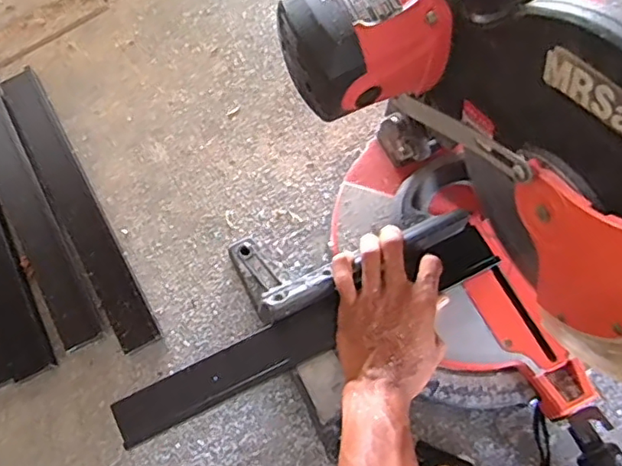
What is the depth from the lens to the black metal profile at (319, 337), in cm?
54.7
